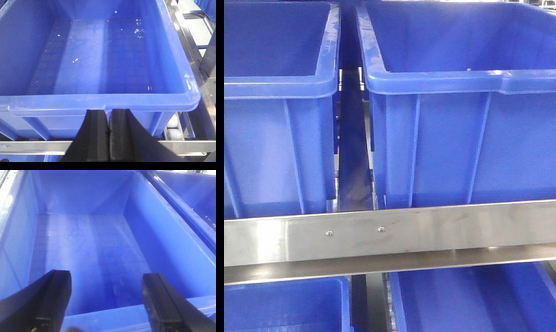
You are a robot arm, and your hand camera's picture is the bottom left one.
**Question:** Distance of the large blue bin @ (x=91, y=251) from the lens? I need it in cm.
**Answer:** ~47.4 cm

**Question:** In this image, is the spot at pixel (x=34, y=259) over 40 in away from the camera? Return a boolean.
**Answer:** false

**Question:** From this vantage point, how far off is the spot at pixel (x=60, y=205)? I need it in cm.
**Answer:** ~56.5 cm

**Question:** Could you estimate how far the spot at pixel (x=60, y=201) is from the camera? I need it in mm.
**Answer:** ~554 mm

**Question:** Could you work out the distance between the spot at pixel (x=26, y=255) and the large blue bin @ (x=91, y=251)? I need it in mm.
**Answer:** ~168 mm

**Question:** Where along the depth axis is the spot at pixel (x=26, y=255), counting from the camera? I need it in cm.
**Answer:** ~38.2 cm

